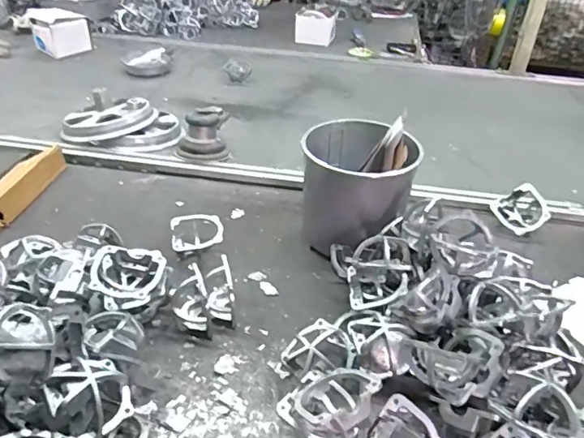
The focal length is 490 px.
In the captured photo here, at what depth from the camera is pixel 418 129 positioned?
118.0 centimetres

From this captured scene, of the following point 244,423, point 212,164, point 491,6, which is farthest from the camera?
point 491,6

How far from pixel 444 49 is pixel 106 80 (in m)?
1.89

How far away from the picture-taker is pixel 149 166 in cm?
101.7

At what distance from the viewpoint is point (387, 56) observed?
5.526ft

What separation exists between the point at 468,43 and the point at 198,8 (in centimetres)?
143.8

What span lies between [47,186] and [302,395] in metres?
0.67

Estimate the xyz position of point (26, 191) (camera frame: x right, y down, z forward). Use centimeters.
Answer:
(-47.4, -4.9, 87.1)

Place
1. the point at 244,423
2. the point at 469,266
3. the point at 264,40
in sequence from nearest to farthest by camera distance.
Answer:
1. the point at 244,423
2. the point at 469,266
3. the point at 264,40

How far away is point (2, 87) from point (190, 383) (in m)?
1.11

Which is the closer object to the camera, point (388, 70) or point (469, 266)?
point (469, 266)

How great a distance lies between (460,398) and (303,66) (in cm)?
123.2

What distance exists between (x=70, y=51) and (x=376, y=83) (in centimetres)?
99.3

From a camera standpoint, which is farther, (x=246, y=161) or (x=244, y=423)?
(x=246, y=161)

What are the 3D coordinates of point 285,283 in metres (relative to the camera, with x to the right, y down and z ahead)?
(-0.009, 0.099, 0.751)

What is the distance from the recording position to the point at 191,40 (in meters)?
1.86

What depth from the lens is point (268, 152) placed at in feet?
3.61

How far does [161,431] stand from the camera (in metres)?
0.54

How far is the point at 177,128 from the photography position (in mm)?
1139

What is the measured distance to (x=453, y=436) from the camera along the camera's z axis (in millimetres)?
534

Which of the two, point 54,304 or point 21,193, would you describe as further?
point 21,193

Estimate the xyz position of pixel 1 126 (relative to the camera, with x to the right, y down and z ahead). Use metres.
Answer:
(-0.681, -0.218, 1.142)

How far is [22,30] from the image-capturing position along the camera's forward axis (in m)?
1.70
